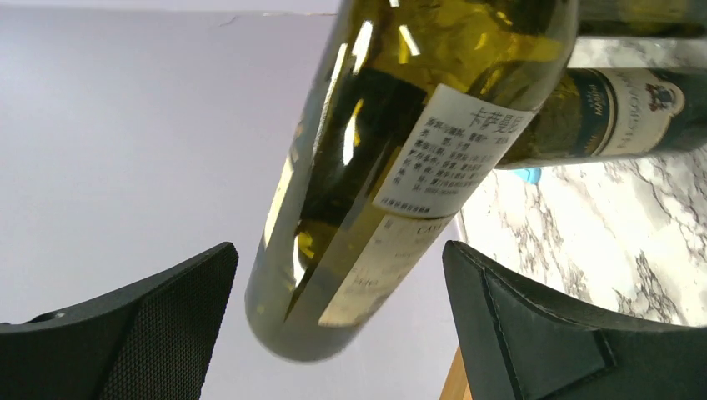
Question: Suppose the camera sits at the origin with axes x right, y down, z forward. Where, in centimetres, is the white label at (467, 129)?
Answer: (3.2, -2.2, 10.5)

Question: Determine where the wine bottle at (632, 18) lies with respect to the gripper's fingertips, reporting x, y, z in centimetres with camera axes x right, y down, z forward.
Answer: (18.6, -13.9, 8.3)

